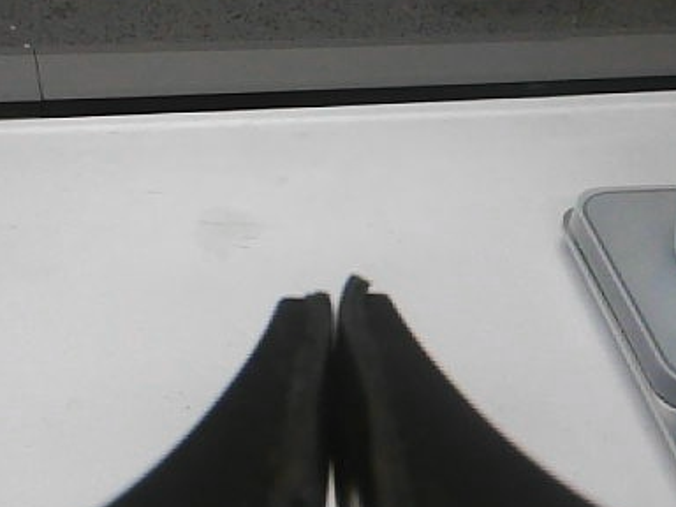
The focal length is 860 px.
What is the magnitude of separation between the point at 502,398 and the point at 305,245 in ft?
0.478

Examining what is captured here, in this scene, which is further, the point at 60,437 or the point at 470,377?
the point at 470,377

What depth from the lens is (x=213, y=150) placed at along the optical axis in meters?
0.576

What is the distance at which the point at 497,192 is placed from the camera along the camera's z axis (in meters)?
0.552

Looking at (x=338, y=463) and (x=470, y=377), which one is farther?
(x=470, y=377)

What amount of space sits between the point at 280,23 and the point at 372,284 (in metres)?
0.196

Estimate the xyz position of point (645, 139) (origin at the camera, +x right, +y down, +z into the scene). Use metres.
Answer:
(0.216, -0.080, 0.604)

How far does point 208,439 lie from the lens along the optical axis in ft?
0.275

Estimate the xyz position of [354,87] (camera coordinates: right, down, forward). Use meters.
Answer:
(0.012, -0.122, 0.626)

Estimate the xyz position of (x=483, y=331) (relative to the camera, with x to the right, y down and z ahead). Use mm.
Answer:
(76, 41, 463)

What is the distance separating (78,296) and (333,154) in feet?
0.642

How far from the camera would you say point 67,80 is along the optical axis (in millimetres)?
587

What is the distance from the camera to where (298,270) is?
1.618 ft

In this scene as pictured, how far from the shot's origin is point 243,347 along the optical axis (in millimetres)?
448

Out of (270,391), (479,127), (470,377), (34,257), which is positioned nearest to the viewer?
(270,391)

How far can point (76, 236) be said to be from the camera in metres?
0.506

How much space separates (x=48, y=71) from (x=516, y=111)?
0.333 meters

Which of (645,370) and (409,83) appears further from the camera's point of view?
(409,83)

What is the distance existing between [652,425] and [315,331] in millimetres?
353

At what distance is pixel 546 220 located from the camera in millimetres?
533

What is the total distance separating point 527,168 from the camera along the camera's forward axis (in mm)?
574

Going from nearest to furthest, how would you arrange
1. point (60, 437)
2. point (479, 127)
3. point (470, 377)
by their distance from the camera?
1. point (60, 437)
2. point (470, 377)
3. point (479, 127)

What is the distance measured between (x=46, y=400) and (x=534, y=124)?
37.6cm
